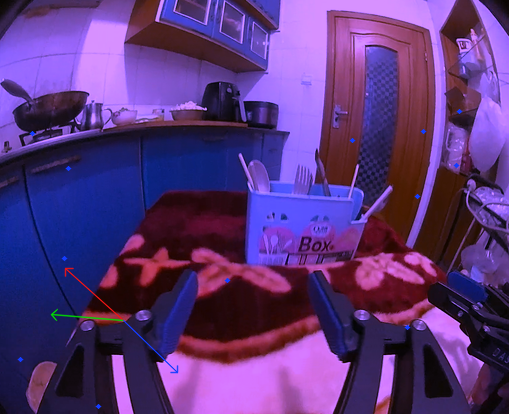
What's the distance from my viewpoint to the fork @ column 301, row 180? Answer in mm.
267 mm.
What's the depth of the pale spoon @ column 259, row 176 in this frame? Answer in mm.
301 mm.
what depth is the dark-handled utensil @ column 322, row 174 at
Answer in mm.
315 mm.
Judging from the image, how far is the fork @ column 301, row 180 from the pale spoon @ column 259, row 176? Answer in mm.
64 mm.
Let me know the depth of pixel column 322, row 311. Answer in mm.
84 mm.
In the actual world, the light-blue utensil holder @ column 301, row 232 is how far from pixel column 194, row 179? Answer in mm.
652 mm.
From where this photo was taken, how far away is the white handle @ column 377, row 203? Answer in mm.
287 mm.
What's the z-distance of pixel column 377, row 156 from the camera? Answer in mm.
1313 mm.
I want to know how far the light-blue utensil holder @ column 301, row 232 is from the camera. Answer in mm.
280 mm.
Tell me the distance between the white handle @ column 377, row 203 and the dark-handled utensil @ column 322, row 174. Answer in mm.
101 mm.
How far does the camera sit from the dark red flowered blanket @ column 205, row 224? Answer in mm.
395 mm.
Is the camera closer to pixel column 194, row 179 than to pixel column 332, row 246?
No.
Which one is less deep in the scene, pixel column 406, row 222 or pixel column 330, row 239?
Pixel column 330, row 239.
